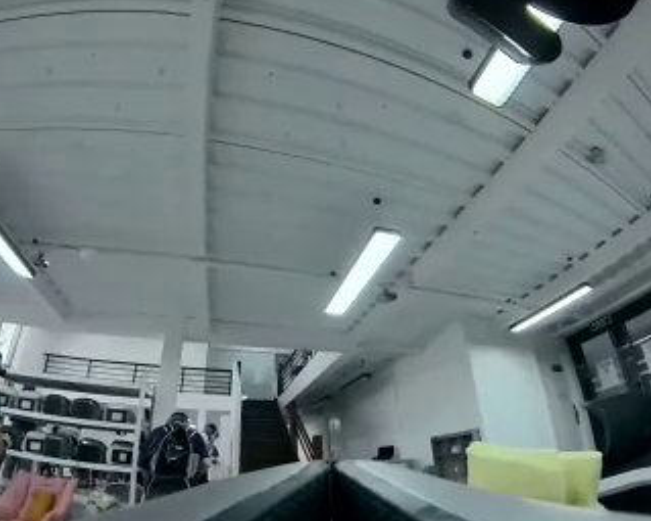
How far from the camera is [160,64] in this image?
4.479 ft

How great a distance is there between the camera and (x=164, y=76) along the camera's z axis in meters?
1.419

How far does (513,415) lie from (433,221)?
110.33 inches

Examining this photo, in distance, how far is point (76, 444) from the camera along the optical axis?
2117 mm

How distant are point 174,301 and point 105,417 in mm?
1433

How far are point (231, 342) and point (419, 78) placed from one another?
3.467 meters

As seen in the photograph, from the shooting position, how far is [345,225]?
245.5cm

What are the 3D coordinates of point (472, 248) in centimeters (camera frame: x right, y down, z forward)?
(137.8, -14.3, 275.4)

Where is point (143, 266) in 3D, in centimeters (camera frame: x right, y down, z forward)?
(-171.2, 1.7, 266.9)

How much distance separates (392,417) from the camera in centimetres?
458.3

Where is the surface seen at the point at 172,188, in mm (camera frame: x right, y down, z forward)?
(-1053, -519, 2020)

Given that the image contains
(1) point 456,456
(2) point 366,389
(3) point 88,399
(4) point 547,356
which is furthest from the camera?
(2) point 366,389

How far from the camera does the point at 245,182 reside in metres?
2.058

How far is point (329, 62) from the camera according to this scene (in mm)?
1461

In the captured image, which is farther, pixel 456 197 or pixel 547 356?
pixel 547 356

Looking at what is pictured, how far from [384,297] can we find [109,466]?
305.0 centimetres

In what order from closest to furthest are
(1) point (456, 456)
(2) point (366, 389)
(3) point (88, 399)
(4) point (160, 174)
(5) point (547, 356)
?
(4) point (160, 174), (3) point (88, 399), (1) point (456, 456), (5) point (547, 356), (2) point (366, 389)

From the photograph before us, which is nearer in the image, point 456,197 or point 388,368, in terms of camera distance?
point 456,197

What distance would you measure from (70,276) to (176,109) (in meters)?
2.316

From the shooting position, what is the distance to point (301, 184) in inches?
82.89

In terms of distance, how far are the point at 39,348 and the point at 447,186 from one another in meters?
9.433

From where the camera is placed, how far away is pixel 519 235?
260.5cm

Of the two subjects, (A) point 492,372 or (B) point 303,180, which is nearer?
(B) point 303,180
